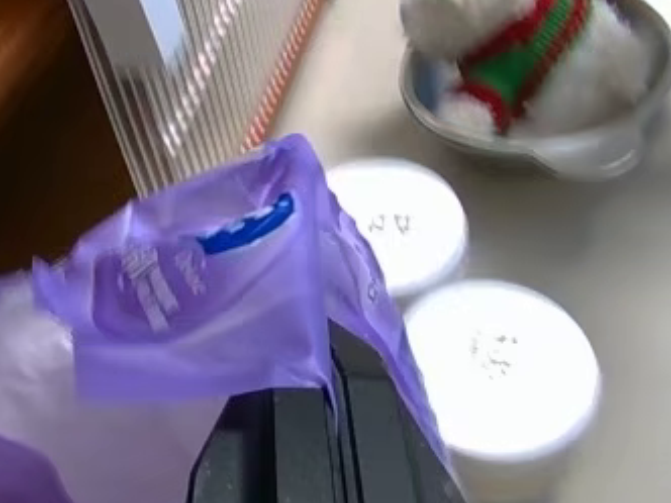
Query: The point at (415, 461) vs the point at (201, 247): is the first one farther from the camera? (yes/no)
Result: no
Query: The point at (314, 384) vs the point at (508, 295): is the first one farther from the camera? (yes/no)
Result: no
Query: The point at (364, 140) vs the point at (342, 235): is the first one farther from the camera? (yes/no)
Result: yes
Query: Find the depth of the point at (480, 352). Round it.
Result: 0.22 metres
